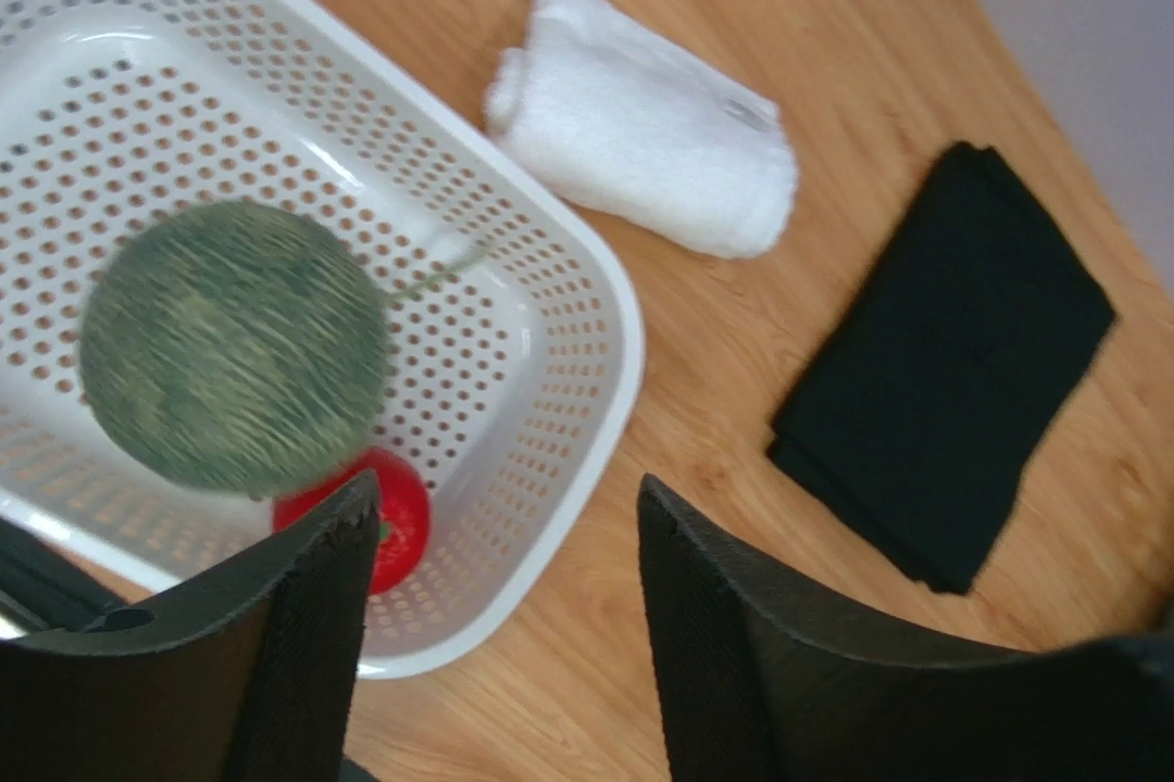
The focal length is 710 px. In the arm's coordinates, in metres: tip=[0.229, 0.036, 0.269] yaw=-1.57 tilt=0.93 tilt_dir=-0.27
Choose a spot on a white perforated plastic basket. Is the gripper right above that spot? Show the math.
White perforated plastic basket: pixel (594, 311)
Going straight down, the gripper lands at: (354, 433)
Gap right in the picture ≈ 0.113 m
Gap up in the picture ≈ 0.067 m
Picture right, in the arm's axes = (cos(yaw), sin(yaw)) = (cos(-1.57), sin(-1.57)) = (0.001, -1.000)
Picture up, in the arm's axes = (-sin(yaw), cos(yaw)) = (1.000, 0.001)
Move = gap right × picture right + gap up × picture up = 0.113 × (0.001, -1.000) + 0.067 × (1.000, 0.001) = (0.067, -0.113) m
Target = tip + move = (0.229, 0.036) + (0.067, -0.113) = (0.296, -0.077) m
Length of the move = √(0.067² + (-0.113)²) = 0.131 m
Lined up (within 0.02 m)? 0.131 ≥ 0.02, so no
